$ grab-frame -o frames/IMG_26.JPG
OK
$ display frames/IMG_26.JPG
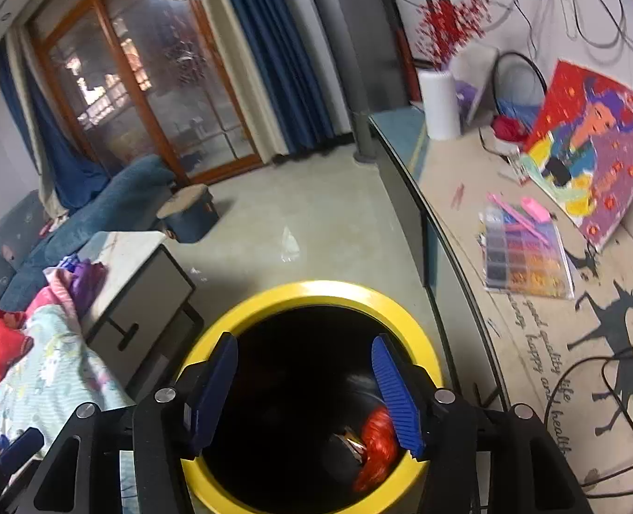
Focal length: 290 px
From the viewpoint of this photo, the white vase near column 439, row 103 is 622 mm away.
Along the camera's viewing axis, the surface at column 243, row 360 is 329 mm out.
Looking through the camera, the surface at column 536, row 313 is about 284 mm away.
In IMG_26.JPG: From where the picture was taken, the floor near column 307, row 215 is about 1421 mm away.
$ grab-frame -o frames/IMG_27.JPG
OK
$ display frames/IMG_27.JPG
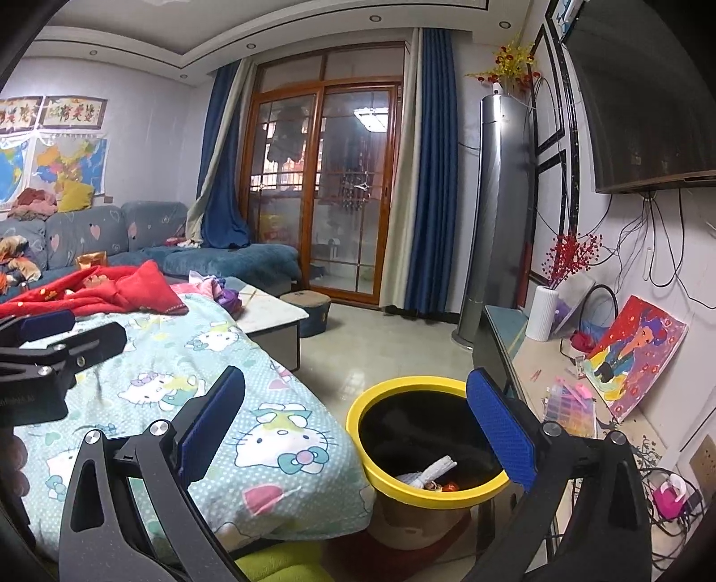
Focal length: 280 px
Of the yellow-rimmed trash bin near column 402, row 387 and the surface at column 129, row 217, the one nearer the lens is the yellow-rimmed trash bin near column 402, row 387.
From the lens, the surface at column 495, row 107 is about 1352 mm away.
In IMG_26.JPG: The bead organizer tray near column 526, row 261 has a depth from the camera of 320 mm.
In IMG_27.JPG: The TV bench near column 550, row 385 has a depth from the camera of 568 mm.
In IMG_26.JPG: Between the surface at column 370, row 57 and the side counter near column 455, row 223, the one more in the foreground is the side counter near column 455, row 223.
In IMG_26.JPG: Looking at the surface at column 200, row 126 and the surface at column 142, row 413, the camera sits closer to the surface at column 142, row 413.
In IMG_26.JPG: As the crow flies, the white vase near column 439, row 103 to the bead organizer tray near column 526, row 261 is 510 mm.
